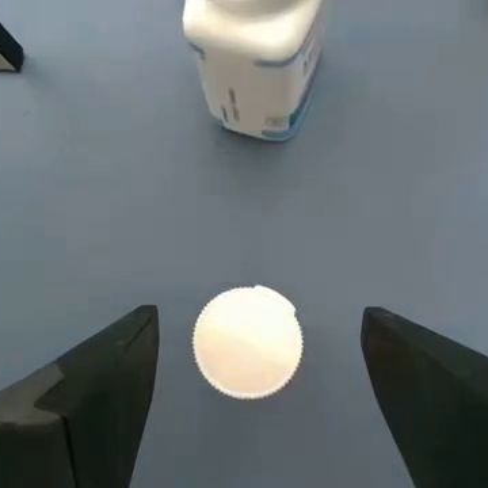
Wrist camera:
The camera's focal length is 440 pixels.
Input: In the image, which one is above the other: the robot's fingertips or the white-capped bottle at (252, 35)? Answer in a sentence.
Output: In the image, the white-capped bottle at (252, 35) is above the robot's fingertips.
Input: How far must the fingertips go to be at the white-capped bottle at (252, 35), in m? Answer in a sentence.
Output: The straight-line distance between the gripper tips and the white-capped bottle at (252, 35) is 0.076 m.
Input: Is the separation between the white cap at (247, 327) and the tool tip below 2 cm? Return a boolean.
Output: true
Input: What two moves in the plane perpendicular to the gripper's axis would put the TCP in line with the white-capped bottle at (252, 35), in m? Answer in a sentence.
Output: Aligning the claw with the white-capped bottle at (252, 35) in the gripper's own frame takes 0.002 m left and 0.069 m up.
